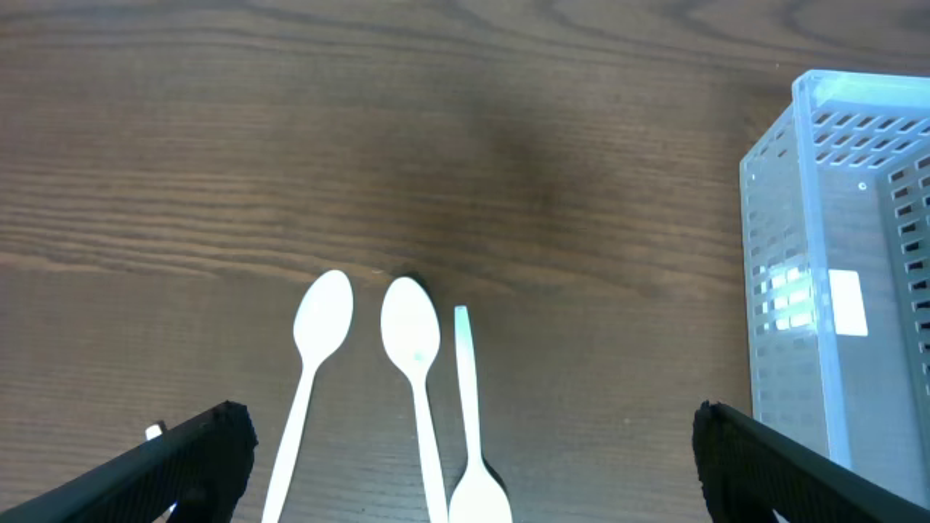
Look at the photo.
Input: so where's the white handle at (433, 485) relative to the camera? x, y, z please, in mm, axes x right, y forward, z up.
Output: [-22, 293, -140]
